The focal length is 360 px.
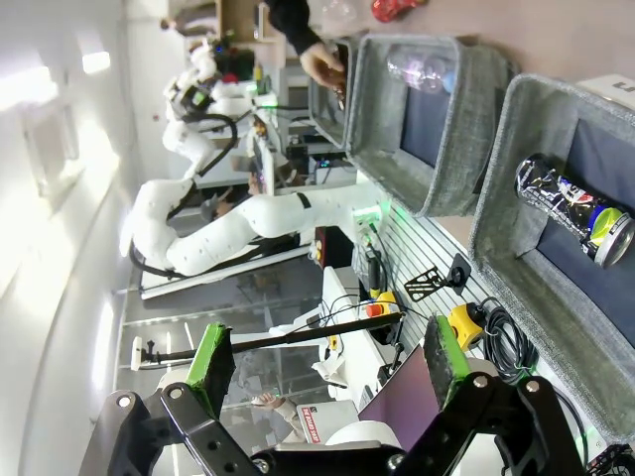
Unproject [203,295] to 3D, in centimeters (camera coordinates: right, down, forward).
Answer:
(-127.8, 56.5, 390.3)

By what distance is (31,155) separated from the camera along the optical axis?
209.0 centimetres

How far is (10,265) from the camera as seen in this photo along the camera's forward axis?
176.1 centimetres

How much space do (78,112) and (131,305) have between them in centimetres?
212.4

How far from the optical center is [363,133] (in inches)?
24.92

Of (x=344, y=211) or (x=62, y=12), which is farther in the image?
(x=62, y=12)

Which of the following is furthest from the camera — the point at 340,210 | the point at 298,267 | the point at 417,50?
the point at 298,267

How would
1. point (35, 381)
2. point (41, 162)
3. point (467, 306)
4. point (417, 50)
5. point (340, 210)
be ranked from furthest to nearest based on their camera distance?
point (41, 162), point (35, 381), point (340, 210), point (467, 306), point (417, 50)

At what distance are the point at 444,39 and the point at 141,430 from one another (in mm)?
425

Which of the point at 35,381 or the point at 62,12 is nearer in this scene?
the point at 35,381

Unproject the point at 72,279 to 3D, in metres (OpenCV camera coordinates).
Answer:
(-2.099, 0.295, 2.597)

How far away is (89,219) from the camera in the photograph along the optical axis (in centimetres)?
304.5

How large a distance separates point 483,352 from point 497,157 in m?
0.483

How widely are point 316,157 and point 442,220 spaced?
7.127 ft

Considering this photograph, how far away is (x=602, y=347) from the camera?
0.909 ft

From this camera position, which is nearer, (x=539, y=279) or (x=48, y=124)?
(x=539, y=279)

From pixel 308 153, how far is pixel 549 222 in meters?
2.412

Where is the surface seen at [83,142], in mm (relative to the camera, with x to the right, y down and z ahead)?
(-2346, -1029, 2997)

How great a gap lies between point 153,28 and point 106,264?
2.865 metres

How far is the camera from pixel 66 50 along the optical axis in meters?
2.517

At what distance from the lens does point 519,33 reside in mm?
327

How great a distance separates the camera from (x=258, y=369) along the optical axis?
3.241 metres

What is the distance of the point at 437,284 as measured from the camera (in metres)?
0.745
